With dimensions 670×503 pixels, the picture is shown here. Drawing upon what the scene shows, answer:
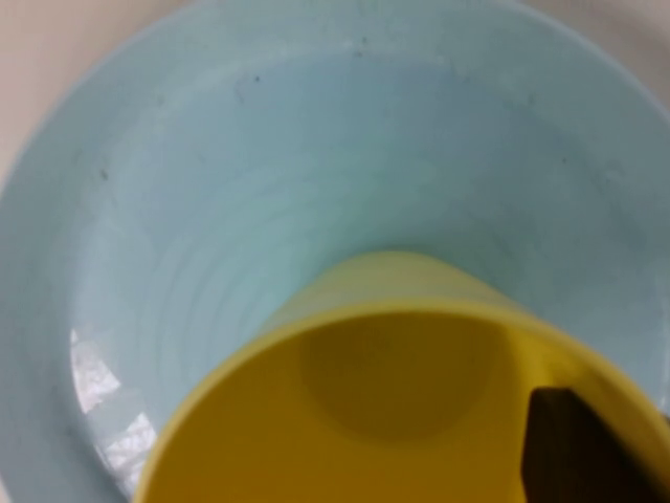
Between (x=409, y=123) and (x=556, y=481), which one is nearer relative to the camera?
(x=556, y=481)

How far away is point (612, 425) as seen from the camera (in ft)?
0.324

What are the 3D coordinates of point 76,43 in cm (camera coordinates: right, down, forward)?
(-7.0, -6.1, 17.9)

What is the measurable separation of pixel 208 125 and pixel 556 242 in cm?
10.2

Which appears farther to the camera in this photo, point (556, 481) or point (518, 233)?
point (518, 233)

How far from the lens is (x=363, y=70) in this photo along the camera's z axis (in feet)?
0.561

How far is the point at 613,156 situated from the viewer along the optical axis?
0.560ft

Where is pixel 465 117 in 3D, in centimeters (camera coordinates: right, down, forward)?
(3.8, -3.8, 17.2)

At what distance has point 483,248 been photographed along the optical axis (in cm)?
18.0

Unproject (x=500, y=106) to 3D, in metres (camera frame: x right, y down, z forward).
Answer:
(0.047, -0.041, 0.170)

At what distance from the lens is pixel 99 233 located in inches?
7.31

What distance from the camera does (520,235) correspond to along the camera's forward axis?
0.178 m

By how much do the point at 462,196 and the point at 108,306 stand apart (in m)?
0.109

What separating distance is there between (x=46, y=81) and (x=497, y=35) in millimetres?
126

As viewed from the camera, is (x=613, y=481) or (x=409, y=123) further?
(x=409, y=123)

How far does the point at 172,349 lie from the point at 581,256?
122 mm

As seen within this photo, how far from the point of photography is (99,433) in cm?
19.7

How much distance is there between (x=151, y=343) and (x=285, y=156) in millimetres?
70

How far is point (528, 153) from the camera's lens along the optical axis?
173mm

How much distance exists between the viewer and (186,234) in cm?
18.4
